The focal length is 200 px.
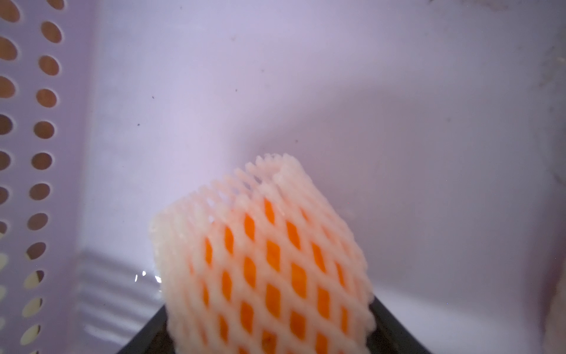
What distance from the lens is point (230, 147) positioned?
104 mm

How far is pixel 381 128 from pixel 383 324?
0.245 feet

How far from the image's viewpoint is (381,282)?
0.101 m

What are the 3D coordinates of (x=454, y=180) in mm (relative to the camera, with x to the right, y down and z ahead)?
(85, 3, 93)

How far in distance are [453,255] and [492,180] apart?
37mm

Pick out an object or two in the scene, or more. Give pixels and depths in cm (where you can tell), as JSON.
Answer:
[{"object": "netted orange", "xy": [266, 269]}, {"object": "purple basket", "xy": [46, 129], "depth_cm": 9.6}]

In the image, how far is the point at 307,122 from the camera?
0.099 metres

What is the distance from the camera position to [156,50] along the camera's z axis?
0.106 m

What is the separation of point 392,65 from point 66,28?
6.16 inches

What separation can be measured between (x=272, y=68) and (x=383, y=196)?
0.081 metres

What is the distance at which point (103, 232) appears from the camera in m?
0.118

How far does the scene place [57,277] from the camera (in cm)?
11.2

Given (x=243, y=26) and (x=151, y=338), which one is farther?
(x=243, y=26)

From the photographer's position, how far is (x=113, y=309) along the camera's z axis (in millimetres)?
121

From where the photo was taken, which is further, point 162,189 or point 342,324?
point 162,189

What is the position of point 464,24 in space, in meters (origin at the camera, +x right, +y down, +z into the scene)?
(0.085, -0.061, 0.087)

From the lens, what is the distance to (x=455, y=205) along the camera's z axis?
0.094 m
